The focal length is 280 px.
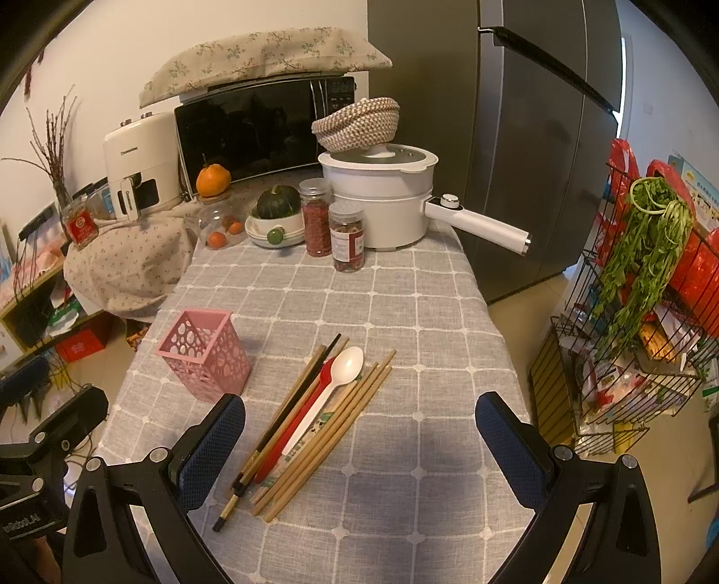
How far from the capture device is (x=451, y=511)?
0.21 metres

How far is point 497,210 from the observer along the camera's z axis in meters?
0.57

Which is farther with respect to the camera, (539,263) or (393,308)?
(539,263)

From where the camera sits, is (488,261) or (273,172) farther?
(488,261)

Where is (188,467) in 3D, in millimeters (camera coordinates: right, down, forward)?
(-51, 45, 61)

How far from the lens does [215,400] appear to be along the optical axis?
29.9 cm

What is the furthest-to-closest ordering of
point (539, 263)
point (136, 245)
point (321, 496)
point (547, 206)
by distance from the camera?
point (539, 263) > point (547, 206) > point (136, 245) > point (321, 496)

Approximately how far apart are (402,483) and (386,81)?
1022mm

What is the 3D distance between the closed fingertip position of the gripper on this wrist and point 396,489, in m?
0.18

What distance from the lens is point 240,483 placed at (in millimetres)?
232

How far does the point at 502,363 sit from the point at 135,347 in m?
0.93

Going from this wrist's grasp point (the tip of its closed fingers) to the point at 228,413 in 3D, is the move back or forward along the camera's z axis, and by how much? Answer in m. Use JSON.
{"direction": "back", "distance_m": 0.039}

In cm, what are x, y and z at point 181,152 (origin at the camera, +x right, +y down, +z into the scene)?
(-42.1, -38.3, 46.3)

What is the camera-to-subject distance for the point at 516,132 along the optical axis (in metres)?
0.43

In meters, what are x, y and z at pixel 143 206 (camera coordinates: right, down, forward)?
(-0.586, -0.293, 0.527)

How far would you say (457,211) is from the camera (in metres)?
0.45

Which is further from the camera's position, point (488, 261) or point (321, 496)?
point (488, 261)

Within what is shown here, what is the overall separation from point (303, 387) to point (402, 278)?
259 mm

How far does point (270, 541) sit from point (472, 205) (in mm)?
715

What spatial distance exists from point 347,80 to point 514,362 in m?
0.89

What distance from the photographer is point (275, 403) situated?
1.027 feet

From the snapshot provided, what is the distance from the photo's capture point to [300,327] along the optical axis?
404 mm

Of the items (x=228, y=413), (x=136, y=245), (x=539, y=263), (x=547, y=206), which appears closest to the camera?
(x=228, y=413)

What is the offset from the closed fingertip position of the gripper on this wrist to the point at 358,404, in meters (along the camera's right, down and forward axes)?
(-0.005, 0.066, 0.179)

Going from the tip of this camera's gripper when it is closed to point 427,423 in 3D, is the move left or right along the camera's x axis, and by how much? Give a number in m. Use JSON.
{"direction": "right", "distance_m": 0.073}

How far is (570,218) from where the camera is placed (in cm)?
75.4

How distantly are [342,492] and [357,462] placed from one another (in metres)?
0.04
